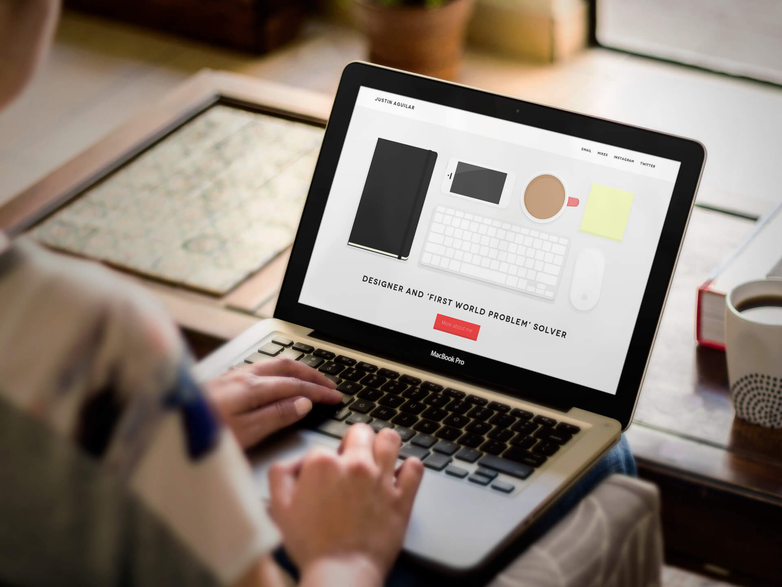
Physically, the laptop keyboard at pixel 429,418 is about ten inches in length.
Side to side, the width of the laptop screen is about eleven inches.
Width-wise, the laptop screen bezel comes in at twelve inches.
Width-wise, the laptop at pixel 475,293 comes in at twelve inches.
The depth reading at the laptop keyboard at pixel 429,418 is thirty-nine inches.
